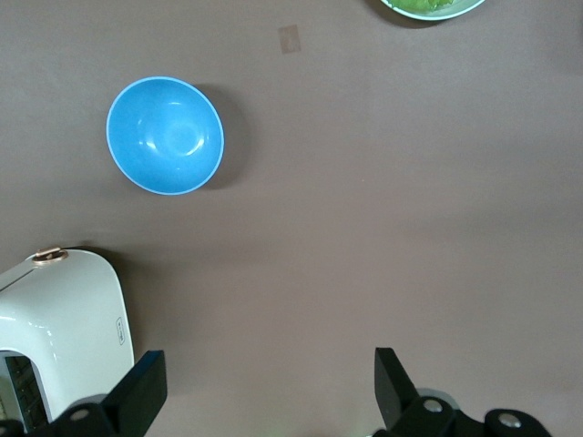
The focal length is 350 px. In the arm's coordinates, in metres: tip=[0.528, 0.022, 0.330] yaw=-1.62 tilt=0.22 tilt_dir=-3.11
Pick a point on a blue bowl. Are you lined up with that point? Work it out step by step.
Blue bowl: pixel (165, 127)
Spot straight below the gripper: (281, 192)
Error right in the picture ≈ -0.145 m
Error up in the picture ≈ 0.091 m
Picture right, in the arm's axes = (cos(yaw), sin(yaw)) = (cos(-1.62), sin(-1.62)) = (-0.049, -0.999)
Picture up, in the arm's axes = (-sin(yaw), cos(yaw)) = (0.999, -0.049)
Move = error right × picture right + error up × picture up = -0.145 × (-0.049, -0.999) + 0.091 × (0.999, -0.049) = (0.098, 0.140) m
New position = tip + move = (0.528, 0.022) + (0.098, 0.140) = (0.626, 0.162) m
Distance to move = √(0.098² + 0.140²) = 0.171 m
Lined up (within 0.02 m)? 0.171 ≥ 0.02, so no
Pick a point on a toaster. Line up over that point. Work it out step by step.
Toaster: pixel (66, 339)
Spot straight below the gripper: (281, 192)
Error right in the picture ≈ -0.243 m
Error up in the picture ≈ -0.128 m
Picture right, in the arm's axes = (cos(yaw), sin(yaw)) = (cos(-1.62), sin(-1.62)) = (-0.049, -0.999)
Picture up, in the arm's axes = (-sin(yaw), cos(yaw)) = (0.999, -0.049)
Move = error right × picture right + error up × picture up = -0.243 × (-0.049, -0.999) + (-0.128) × (0.999, -0.049) = (-0.116, 0.249) m
New position = tip + move = (0.528, 0.022) + (-0.116, 0.249) = (0.412, 0.271) m
Distance to move = √((-0.116)² + 0.249²) = 0.275 m
Already lined up (within 0.02 m)? 0.275 ≥ 0.02, so no
